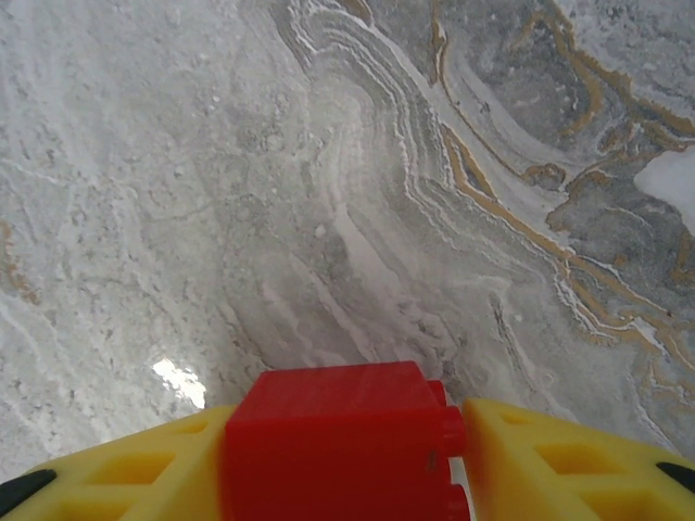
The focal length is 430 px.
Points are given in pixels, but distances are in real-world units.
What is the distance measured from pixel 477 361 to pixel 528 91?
0.220ft

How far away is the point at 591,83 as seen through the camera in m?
0.10

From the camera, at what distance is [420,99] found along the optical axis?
0.10 meters

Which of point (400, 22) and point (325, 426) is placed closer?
point (325, 426)

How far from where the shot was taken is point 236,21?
0.335 ft

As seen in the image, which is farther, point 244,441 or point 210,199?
point 210,199

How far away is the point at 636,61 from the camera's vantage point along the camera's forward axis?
0.334ft

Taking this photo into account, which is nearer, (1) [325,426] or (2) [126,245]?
(1) [325,426]

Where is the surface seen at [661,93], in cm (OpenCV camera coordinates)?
(7.6, -4.1, 10.2)

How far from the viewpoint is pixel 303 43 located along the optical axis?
0.335 ft

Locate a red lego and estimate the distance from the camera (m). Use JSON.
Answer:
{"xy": [326, 450], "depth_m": 0.074}

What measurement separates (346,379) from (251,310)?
0.03 meters

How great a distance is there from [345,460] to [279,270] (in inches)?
1.86

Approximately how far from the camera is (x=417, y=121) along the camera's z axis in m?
0.10

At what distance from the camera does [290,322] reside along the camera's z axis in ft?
0.34

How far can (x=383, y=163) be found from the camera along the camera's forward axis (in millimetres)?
103

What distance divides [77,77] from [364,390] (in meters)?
0.10

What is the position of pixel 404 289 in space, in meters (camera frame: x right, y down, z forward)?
(0.014, 0.007, 0.104)
